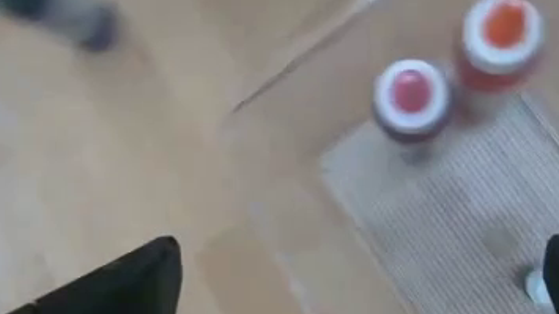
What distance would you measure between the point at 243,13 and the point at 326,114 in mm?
83

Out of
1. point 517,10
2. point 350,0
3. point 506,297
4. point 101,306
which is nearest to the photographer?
point 101,306

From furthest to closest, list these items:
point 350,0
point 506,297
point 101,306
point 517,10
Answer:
point 350,0 → point 506,297 → point 517,10 → point 101,306

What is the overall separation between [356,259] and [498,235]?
0.08 metres

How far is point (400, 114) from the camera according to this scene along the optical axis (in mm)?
199

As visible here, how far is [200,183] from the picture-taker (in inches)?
12.49

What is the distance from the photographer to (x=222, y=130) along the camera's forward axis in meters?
0.32

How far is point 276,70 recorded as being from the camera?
31.0 cm

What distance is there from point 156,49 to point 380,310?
0.693 ft

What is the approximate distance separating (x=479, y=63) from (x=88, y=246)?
10.32 inches

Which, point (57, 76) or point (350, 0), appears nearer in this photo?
point (350, 0)

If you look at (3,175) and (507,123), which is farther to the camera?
(3,175)

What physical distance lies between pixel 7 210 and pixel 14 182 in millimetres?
20

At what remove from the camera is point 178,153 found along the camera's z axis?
32.3cm

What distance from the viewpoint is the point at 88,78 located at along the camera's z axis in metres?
0.35

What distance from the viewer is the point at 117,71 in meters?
0.34

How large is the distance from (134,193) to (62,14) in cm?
11.3

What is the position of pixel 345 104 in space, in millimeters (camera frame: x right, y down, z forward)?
(39, -30, 297)

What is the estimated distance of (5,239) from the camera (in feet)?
1.16

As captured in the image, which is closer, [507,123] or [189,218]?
[507,123]

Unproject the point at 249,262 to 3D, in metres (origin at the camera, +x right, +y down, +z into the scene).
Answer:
(-0.017, 0.063, 0.304)

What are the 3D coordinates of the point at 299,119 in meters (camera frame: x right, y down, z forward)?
(0.013, -0.022, 0.303)

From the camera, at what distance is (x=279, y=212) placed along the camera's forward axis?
302mm
